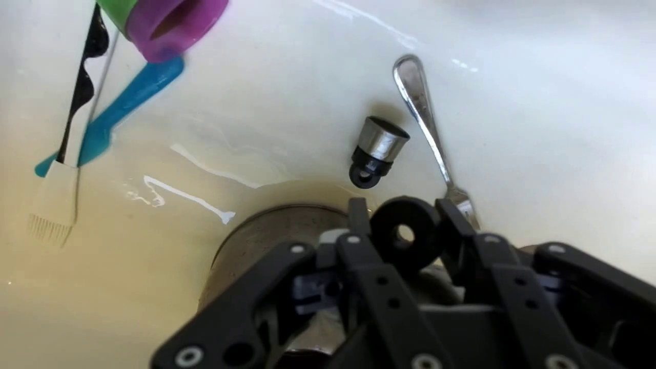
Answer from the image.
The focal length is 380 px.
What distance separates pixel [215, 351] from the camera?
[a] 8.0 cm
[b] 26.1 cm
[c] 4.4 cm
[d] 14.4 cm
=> [a]
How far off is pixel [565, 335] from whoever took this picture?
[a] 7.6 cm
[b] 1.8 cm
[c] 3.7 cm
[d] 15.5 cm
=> [a]
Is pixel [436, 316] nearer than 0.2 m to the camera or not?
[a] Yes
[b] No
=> [a]
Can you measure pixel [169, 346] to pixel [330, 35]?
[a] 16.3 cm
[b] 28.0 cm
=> [b]
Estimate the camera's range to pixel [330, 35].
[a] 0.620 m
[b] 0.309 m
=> [b]
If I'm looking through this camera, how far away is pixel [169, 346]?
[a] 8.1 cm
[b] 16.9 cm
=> [a]
